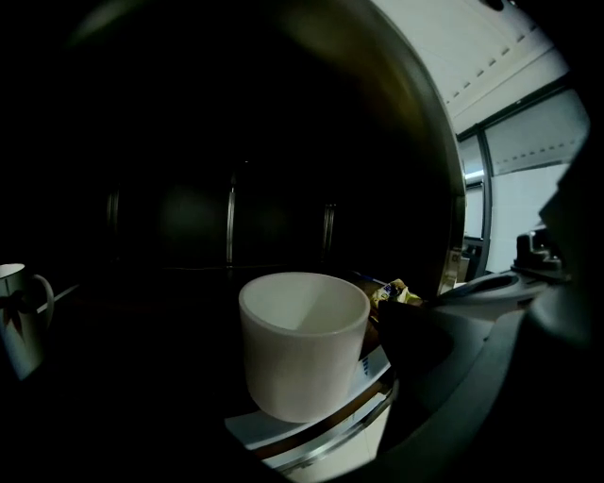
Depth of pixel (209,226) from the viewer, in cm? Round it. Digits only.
36
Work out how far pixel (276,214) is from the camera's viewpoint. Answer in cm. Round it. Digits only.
46
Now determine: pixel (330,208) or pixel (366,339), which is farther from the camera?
pixel (330,208)
